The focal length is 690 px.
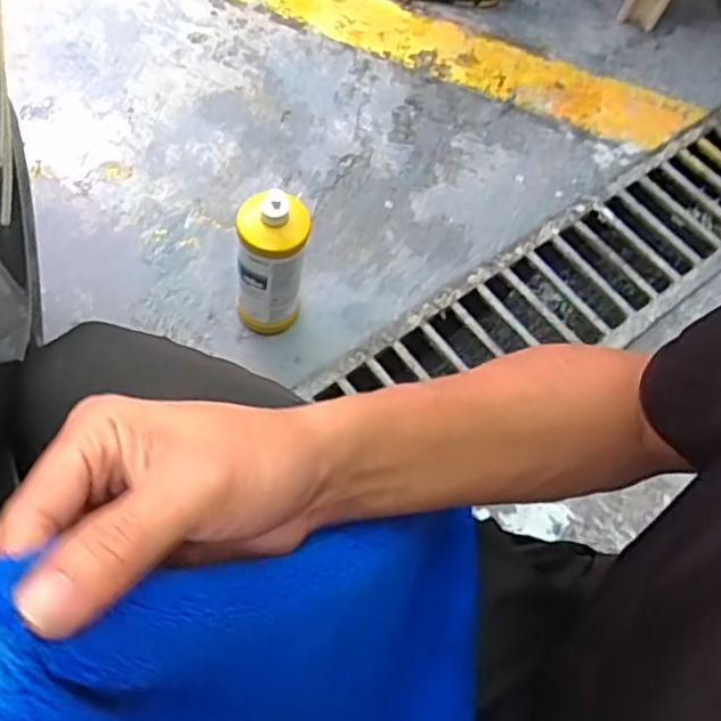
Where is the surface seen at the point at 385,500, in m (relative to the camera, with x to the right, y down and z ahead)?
(0.010, 0.063, 0.339)

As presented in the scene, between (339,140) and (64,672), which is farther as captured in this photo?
(339,140)

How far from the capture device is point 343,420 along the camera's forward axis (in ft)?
1.030

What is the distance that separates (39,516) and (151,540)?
39mm

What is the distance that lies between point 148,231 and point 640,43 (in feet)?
3.137

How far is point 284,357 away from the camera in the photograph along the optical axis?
919 millimetres

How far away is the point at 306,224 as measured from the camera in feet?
2.538

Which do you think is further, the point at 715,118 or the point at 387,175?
the point at 715,118

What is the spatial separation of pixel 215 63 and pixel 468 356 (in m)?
0.647

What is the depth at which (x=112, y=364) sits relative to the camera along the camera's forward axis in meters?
0.513

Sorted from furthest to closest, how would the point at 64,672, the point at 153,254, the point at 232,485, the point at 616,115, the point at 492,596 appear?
the point at 616,115 → the point at 153,254 → the point at 492,596 → the point at 232,485 → the point at 64,672

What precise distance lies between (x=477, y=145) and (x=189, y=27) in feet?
1.781

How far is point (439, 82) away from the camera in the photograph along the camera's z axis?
1166mm

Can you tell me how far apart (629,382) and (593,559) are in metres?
0.183

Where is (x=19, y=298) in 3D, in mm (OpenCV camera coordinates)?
(-275, -49, 531)

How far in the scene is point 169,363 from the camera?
1.756ft

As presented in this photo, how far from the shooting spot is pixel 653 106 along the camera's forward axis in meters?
1.200

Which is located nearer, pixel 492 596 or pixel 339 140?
pixel 492 596

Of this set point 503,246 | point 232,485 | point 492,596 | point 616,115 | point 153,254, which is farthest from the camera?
point 616,115

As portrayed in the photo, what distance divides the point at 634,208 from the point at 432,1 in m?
0.539

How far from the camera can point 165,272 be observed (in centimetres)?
92.8

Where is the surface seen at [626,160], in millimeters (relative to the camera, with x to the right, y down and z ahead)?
(425, -326, 1142)

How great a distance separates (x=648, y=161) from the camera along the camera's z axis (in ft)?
3.730
